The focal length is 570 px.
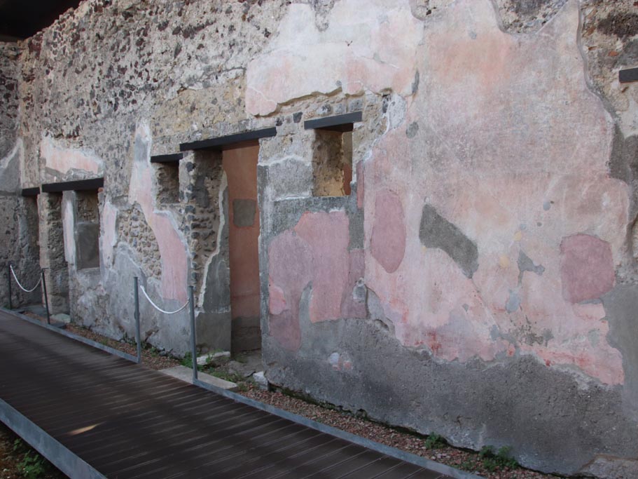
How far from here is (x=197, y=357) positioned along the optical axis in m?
5.53

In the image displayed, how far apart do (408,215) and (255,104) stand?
176 cm

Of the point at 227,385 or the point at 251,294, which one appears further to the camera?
the point at 251,294

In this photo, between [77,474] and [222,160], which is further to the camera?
[222,160]

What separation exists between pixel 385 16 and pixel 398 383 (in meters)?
2.36

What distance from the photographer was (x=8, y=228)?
8.70 meters

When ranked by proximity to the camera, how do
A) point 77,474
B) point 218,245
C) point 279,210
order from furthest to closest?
point 218,245, point 279,210, point 77,474

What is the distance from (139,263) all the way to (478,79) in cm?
437

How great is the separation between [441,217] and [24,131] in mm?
7502

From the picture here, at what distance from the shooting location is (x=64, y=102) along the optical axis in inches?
293

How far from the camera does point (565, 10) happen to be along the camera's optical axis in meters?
2.84

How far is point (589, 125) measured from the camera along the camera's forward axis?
9.11 feet

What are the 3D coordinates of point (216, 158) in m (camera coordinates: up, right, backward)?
(0.78, -0.99, -5.53)

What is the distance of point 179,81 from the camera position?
5407 millimetres

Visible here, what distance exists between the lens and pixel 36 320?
732 centimetres

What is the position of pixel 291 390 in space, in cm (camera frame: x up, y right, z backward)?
(-118, -21, -449)

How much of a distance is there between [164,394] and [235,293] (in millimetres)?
1799

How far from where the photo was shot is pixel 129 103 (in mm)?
6180

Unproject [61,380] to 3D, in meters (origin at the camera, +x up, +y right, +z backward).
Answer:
(-1.16, -2.12, -4.73)

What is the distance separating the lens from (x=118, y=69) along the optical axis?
6.30m

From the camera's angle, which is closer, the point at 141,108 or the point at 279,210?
the point at 279,210

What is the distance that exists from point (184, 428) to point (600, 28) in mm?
3252

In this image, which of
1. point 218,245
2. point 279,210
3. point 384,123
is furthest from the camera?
point 218,245
